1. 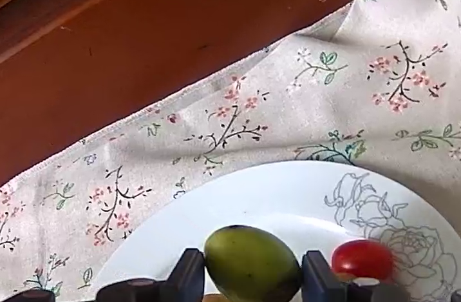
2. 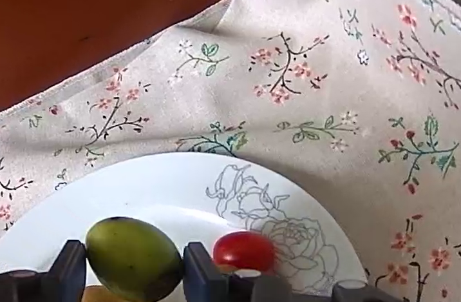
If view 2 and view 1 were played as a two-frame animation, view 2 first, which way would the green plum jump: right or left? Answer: right
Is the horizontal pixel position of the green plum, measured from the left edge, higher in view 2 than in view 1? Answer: no
